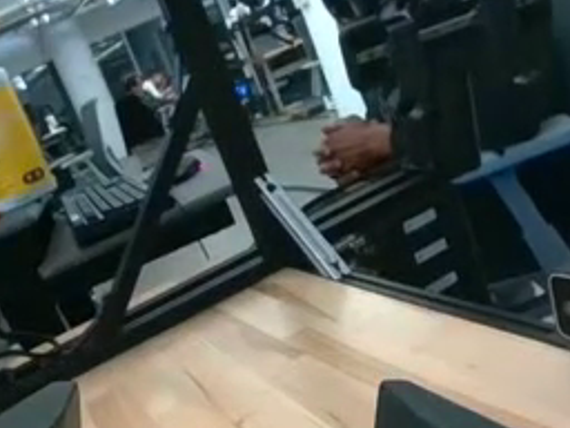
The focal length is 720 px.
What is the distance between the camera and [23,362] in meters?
0.77

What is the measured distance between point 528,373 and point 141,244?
1.451 feet

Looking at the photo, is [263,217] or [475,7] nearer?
[475,7]

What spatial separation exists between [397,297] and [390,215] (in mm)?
265

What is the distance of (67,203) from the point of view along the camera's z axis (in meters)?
1.22

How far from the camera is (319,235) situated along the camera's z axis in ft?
2.54

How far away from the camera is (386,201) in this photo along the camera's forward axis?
88.9cm

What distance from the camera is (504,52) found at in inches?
29.86

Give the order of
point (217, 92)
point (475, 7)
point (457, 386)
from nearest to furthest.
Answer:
point (457, 386)
point (475, 7)
point (217, 92)

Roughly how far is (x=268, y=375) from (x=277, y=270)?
0.26m

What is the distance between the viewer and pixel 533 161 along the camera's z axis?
1.30m

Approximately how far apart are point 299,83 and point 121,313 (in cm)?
430.1

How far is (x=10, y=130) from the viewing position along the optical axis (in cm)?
111.8

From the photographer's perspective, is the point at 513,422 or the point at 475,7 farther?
the point at 475,7

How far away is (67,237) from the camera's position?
1.11 m

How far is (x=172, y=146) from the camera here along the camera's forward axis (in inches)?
30.85

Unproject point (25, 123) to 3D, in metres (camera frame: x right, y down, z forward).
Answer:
(-0.421, -0.148, 1.139)

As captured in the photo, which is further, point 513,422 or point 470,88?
point 470,88

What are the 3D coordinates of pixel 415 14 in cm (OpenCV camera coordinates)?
(11.6, -18.3, 71.5)

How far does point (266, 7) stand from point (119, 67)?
105.0 cm

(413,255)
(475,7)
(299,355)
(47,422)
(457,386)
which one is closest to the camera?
(47,422)

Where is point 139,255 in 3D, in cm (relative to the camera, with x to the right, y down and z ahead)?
(-16.0, 4.5, 77.3)

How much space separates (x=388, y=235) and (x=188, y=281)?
0.807ft
